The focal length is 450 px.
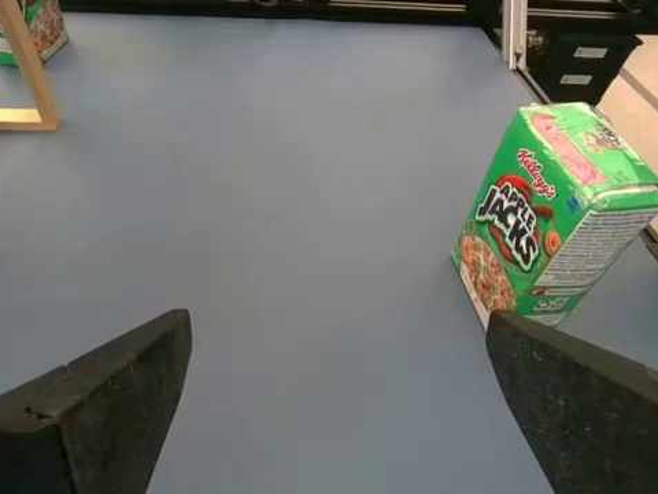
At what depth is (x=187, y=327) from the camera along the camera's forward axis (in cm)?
10.3

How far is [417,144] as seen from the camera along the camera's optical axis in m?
0.417

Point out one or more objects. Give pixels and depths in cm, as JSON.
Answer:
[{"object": "green cereal box", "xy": [551, 206], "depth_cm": 21.6}]

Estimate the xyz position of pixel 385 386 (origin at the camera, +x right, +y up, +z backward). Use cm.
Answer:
(3.3, -8.1, -25.9)

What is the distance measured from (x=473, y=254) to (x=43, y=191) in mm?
316

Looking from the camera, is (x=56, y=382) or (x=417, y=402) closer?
(x=56, y=382)

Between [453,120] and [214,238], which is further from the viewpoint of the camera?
[453,120]

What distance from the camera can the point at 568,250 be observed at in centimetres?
21.6

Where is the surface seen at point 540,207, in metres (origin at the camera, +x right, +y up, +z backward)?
(0.104, 0.019, -0.224)

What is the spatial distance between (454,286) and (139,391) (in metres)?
0.265

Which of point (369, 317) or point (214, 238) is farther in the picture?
point (214, 238)

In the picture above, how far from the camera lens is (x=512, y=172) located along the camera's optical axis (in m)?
0.246

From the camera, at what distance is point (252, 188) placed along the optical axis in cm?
35.3

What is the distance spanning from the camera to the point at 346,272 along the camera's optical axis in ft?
1.017

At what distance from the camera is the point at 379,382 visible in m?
0.260

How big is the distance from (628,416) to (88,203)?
34.3cm

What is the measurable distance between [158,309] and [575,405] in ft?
0.800

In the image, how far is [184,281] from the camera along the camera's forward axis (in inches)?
11.30
